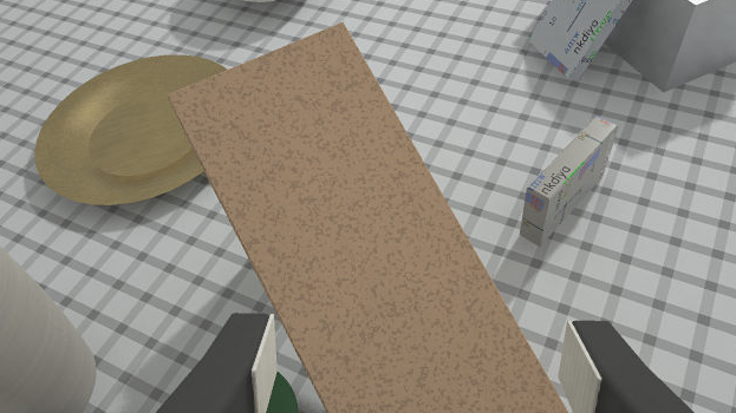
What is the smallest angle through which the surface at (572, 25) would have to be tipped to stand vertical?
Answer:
~31°.
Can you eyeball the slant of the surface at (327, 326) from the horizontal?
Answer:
~26°.
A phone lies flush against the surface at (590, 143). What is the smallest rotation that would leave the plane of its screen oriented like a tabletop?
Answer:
~1°.
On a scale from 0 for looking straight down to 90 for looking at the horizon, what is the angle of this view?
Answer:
~39°.
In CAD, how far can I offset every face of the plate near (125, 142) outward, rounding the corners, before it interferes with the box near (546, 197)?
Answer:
~21.1 cm.
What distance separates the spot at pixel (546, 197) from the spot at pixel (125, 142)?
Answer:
~31.6 cm.
